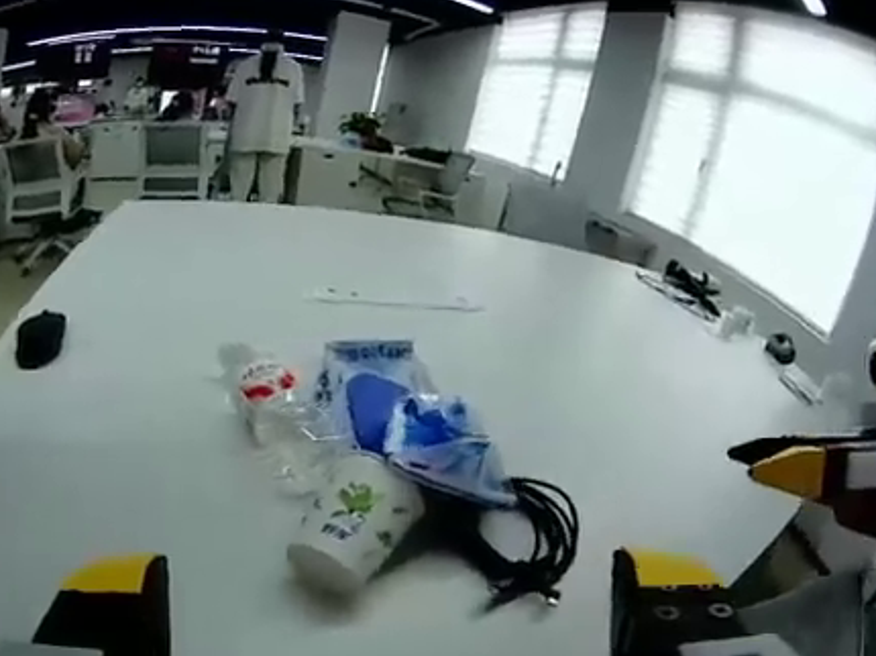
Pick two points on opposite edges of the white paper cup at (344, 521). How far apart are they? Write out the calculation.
True size ~ 5.8 cm
Endpoints: (314, 498), (387, 554)
Size in pixels = sqrt((387 - 314)**2 + (554 - 498)**2) = 92 px
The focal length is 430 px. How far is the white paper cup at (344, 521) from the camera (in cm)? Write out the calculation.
Distance = focal length * true size / size in pixels = 430 * 5.8 / 92 = 27.1 cm
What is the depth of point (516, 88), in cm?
375.0
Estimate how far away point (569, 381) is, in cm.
57.9
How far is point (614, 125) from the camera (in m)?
2.636
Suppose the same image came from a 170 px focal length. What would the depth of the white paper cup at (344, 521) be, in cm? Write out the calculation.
Distance = focal length * true size / size in pixels = 170 * 5.8 / 92 = 10.7 cm
